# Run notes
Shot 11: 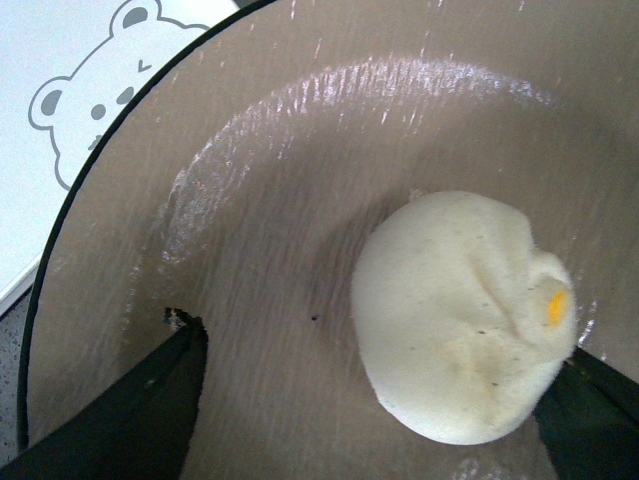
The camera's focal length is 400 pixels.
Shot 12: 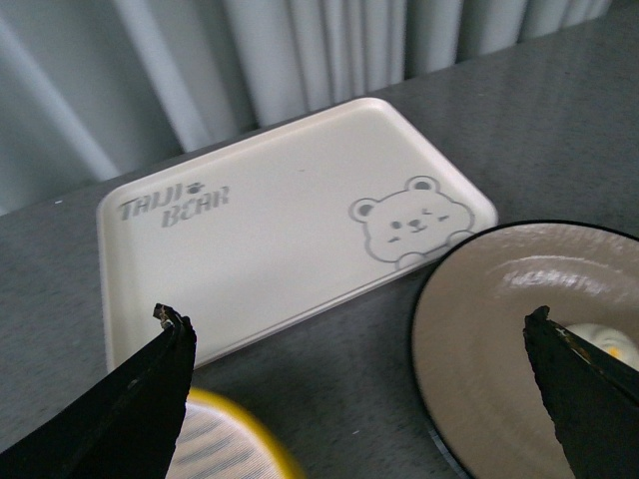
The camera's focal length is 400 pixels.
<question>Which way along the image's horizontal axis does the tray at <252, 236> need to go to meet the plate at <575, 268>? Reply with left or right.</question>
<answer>Right</answer>
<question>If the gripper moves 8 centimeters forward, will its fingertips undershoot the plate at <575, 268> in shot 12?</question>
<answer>Yep</answer>
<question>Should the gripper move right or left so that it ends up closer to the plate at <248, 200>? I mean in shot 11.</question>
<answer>Left</answer>
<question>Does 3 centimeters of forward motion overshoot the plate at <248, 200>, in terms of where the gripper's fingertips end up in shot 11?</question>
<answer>Nope</answer>
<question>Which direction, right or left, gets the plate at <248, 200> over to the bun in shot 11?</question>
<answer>Right</answer>
